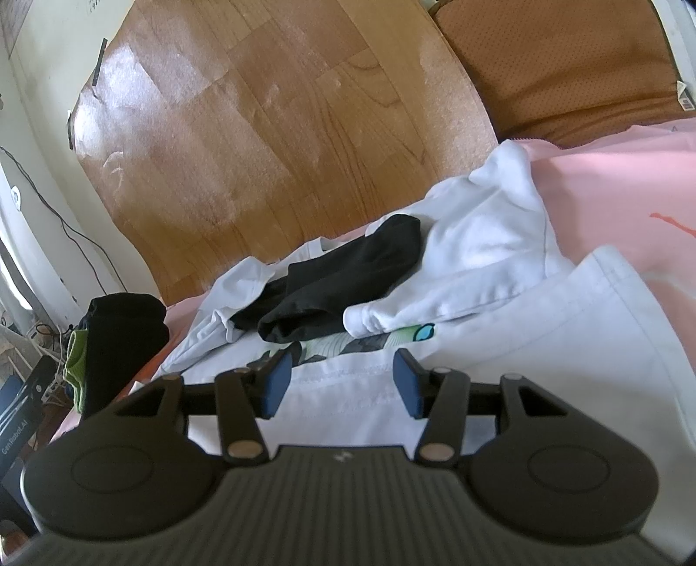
Query: How far is pixel column 473, row 227 from me, looking through this camera?
[1] 211 mm
[2] 128 mm
Result: 1
Query: Need depth of pixel column 370, row 382 from the camera.
[1] 134 mm
[2] 619 mm
[3] 62 mm
[4] 288 mm
Result: 1
Query: What is the depth value of pixel column 198, row 497?
[1] 19 mm
[2] 9 mm
[3] 84 mm
[4] 40 mm
Result: 4
Query: Guess how far pixel column 580, row 419 is from the lens.
[1] 80 mm
[2] 54 mm
[3] 36 mm
[4] 24 mm
Result: 2
Query: How far off is pixel column 241, row 290 from whoever took this picture?
[1] 75 mm
[2] 219 mm
[3] 128 mm
[4] 375 mm
Result: 4
Query: Which sits in front relative to the camera, pixel column 134, row 154 or pixel column 392, row 122?
[1] pixel column 392, row 122
[2] pixel column 134, row 154
Result: 1
